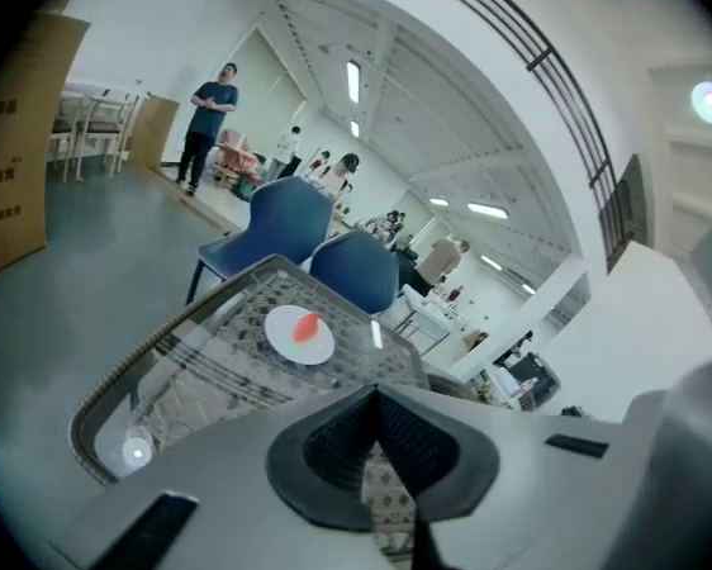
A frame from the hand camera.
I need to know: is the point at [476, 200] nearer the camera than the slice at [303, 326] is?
nope
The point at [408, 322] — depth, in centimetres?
From the lens, the point at [408, 322] is about 203.3 centimetres away.
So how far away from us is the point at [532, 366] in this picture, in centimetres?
The estimated depth of the point at [532, 366] from the camera is 159.8 centimetres.
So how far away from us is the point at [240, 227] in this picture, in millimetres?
The estimated depth of the point at [240, 227] from the camera is 2221 millimetres.
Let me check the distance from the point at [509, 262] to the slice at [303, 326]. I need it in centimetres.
The direct distance between the point at [509, 262] and the slice at [303, 326] works out to 575.4 centimetres.
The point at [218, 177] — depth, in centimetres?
The point at [218, 177] is at a depth of 286.5 centimetres.
